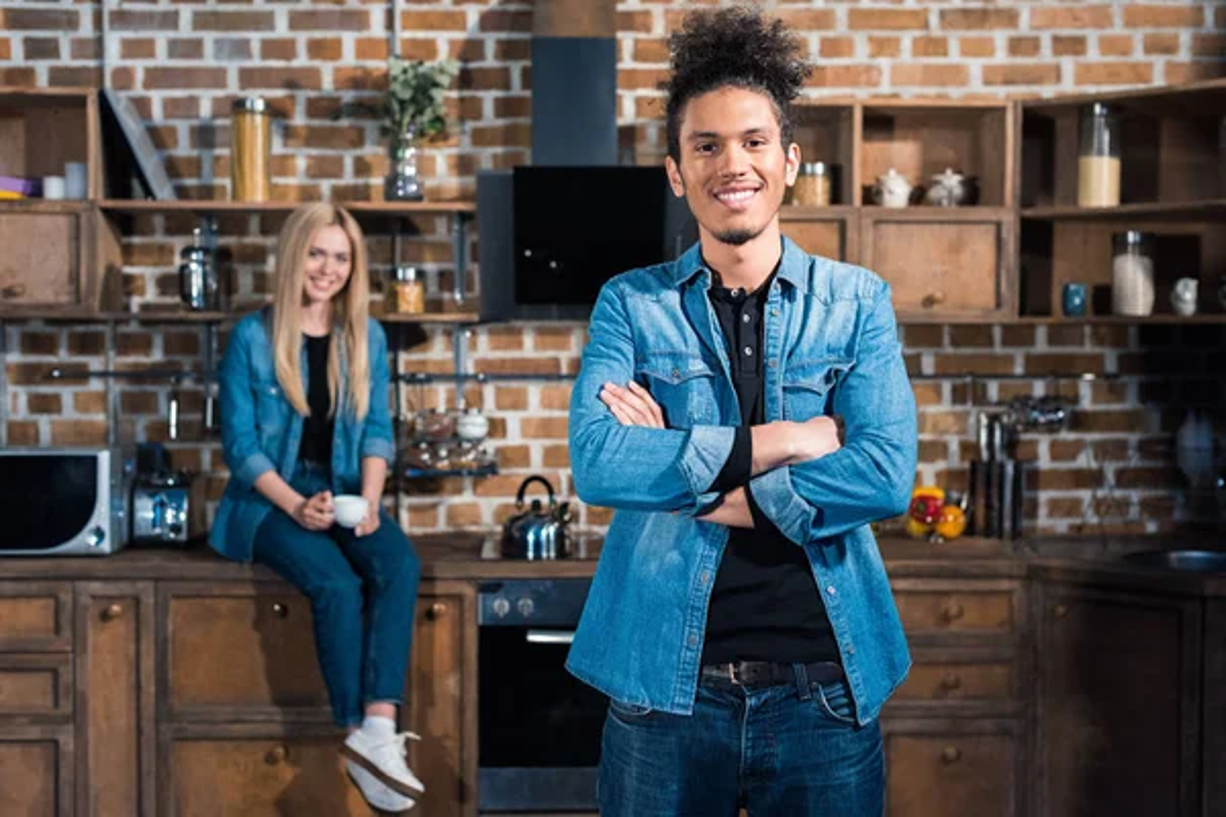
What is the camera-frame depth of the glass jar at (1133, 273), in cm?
365.6
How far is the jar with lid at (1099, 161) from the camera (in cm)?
361.5
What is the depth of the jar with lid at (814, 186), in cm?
364.6
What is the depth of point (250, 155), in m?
3.621
